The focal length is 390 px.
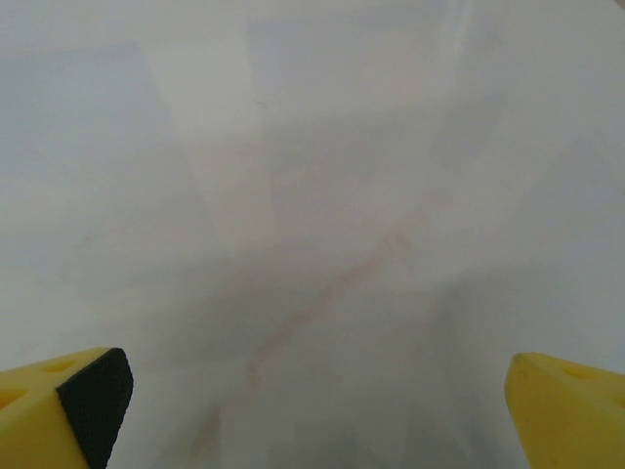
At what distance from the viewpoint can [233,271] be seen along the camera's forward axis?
0.16 metres

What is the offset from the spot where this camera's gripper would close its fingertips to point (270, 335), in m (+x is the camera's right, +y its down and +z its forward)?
(-0.017, 0.004, 0.050)

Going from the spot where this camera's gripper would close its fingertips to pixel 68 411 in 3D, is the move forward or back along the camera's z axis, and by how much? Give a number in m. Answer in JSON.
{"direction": "back", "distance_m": 0.021}

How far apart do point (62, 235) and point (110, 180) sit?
0.03 metres

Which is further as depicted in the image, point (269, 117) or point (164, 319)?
point (269, 117)

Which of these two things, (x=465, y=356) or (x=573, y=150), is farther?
(x=573, y=150)

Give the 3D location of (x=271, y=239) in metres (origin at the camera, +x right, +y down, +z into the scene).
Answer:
(-0.017, 0.002, 0.165)

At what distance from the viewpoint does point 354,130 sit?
0.20m

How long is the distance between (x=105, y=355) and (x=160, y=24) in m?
0.23

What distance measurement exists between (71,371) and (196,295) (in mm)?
74

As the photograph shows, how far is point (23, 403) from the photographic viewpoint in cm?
6.6

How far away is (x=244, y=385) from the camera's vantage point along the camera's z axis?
0.14 meters

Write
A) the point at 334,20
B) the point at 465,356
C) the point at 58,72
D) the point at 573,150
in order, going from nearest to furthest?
the point at 465,356 < the point at 573,150 < the point at 58,72 < the point at 334,20

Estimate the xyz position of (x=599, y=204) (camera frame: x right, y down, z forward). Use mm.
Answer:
(132, -14, 174)

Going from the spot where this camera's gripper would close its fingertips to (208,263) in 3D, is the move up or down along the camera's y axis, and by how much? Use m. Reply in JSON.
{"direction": "up", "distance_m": 0.022}

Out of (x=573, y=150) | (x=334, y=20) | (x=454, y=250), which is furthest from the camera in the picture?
(x=334, y=20)

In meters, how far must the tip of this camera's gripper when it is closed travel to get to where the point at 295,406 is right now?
0.05

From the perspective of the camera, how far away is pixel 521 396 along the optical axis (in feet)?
0.29

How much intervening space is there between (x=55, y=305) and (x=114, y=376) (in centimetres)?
8.2

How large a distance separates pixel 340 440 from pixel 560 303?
0.10 m

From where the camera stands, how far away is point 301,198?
17.5 cm

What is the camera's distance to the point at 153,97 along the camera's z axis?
0.685ft

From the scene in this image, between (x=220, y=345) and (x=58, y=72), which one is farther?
(x=58, y=72)

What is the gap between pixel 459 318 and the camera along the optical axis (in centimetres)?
14.8

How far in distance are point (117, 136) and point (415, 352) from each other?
0.17 metres

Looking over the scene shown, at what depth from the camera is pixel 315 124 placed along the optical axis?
19.8 cm

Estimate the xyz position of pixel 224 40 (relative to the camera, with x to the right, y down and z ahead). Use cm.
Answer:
(-5.3, -11.9, 23.4)
